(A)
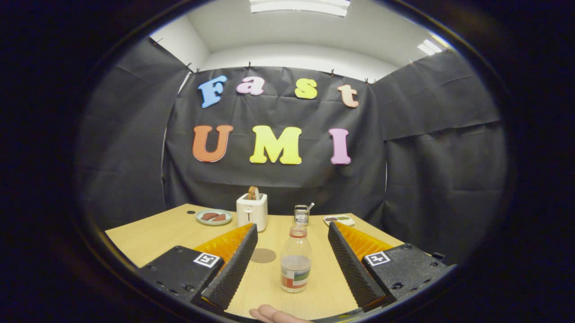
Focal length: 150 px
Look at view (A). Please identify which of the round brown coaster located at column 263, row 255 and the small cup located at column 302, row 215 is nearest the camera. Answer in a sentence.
The nearer to the camera, of the round brown coaster located at column 263, row 255 and the small cup located at column 302, row 215, is the round brown coaster.

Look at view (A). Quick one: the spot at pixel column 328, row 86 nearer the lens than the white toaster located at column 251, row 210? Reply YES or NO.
NO

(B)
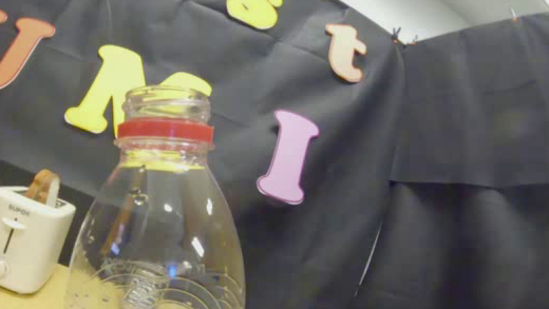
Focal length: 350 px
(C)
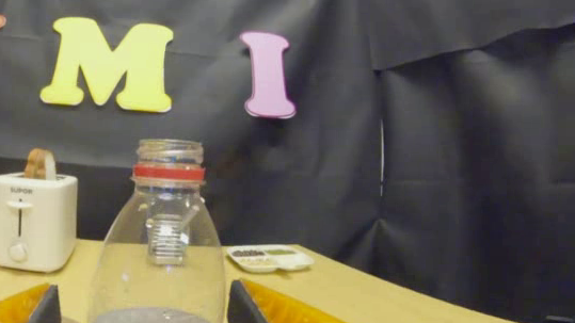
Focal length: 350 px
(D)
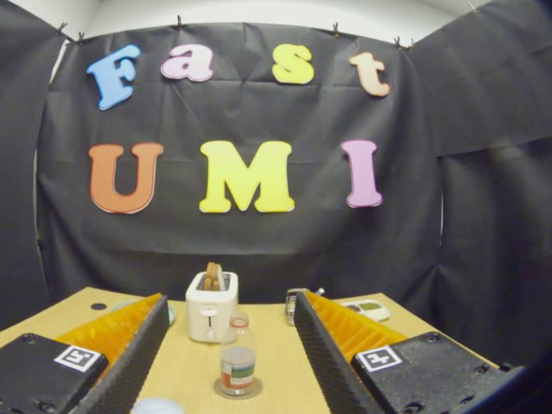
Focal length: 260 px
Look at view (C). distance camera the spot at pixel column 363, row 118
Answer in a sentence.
From where the picture was taken, the spot at pixel column 363, row 118 is about 118 cm away.

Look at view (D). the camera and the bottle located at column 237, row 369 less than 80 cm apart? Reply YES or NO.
YES

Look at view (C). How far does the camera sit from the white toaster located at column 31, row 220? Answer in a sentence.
The white toaster located at column 31, row 220 is at a depth of 37 cm.

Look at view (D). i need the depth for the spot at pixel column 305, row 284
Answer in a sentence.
The distance between the lens and the spot at pixel column 305, row 284 is 96 cm.

